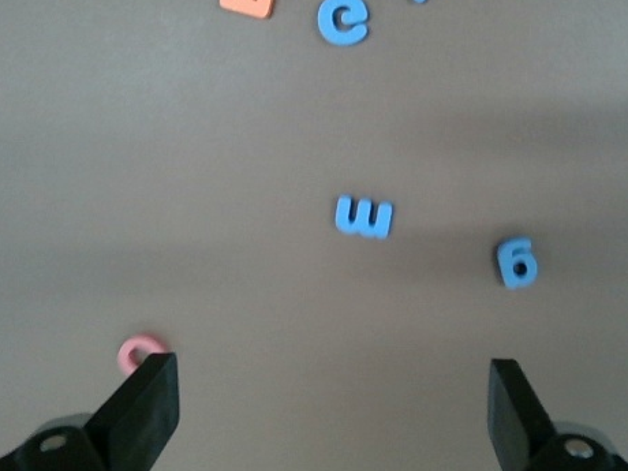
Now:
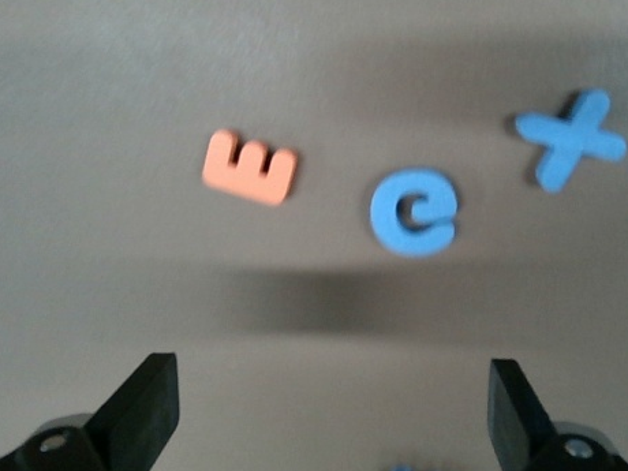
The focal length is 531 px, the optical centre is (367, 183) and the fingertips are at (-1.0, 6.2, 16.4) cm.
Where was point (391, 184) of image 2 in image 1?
[329, 2]
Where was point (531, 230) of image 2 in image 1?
[412, 29]
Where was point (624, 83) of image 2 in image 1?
out of view
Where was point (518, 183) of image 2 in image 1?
[402, 0]
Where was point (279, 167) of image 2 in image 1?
out of view
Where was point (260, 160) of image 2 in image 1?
out of view
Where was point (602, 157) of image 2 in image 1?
out of view
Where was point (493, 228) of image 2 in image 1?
[389, 29]
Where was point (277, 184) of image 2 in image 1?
[263, 5]
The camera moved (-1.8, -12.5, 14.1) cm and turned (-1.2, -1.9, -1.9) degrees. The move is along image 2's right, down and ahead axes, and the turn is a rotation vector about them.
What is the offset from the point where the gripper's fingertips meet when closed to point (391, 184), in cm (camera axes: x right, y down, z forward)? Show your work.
In image 1: (329, 2)
Lens distortion: small
Corrected for the turn = (329, 2) rotated by (1.2, 1.9, 1.9) degrees = (353, -11)
Parallax in y = -11 - 184 = -195 px
Pixels from centre = -11 - 183 = -194 px
Depth = (focal length × move down - pixels from centre × move ahead) / parallax = (531 × (-12.5) - (-194) × 14.1) / (-195) = (-6637.5 - (-2735.4)) / (-195) = -3902.1 / (-195) = 20.0 cm
Right of the camera = (x - centre x) × depth / focal length = (391 - 367) × 20.0 / 531 = 0.9 cm
Down from the camera = (y - centre y) × depth / focal length = (184 - 183) × 20.0 / 531 = 0.0 cm
From the fingertips = (right, down, depth) - fingertips = (0.9, 0.0, 20.0) - (-1.0, 6.2, 16.4) = (1.9, -6.2, 3.6) cm
Between the fingers? no
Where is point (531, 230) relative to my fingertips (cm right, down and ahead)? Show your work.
In image 1: (412, 29)
Lens distortion: small
Corrected for the turn = (412, 29) rotated by (1.2, 1.9, 1.9) degrees = (435, 18)
Parallax in y = 18 - 230 = -212 px
Pixels from centre = 18 - 183 = -165 px
Depth = (focal length × move down - pixels from centre × move ahead) / parallax = (531 × (-12.5) - (-165) × 14.1) / (-212) = (-6637.5 - (-2326.5)) / (-212) = -4311 / (-212) = 20.3 cm
Right of the camera = (x - centre x) × depth / focal length = (531 - 367) × 20.3 / 531 = 6.3 cm
Down from the camera = (y - centre y) × depth / focal length = (230 - 183) × 20.3 / 531 = 1.8 cm
From the fingertips = (right, down, depth) - fingertips = (6.3, 1.8, 20.3) - (-1.0, 6.2, 16.4) = (7.3, -4.4, 3.9) cm
Between the fingers? no
